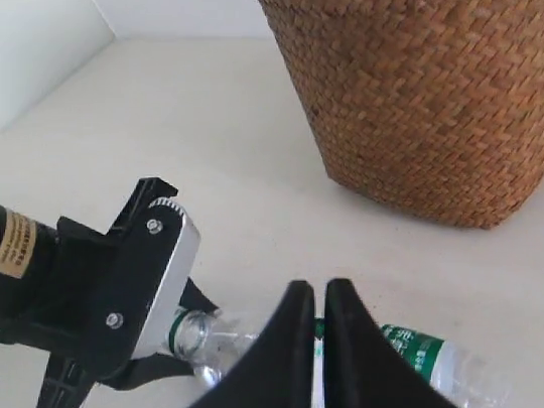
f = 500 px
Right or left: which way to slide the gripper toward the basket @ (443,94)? It's right for the basket @ (443,94).
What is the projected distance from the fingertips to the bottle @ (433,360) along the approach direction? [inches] 4.1 in from the fingertips.
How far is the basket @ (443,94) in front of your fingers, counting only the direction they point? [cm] Approximately 17.3 cm.
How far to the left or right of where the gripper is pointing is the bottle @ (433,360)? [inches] About 2.3 in to the right, I think.
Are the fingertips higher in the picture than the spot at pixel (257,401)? Yes.
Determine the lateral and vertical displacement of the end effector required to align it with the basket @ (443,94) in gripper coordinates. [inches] It's 2.8 in to the right and 0.8 in up in the gripper's frame.
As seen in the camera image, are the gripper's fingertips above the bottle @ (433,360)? Yes.
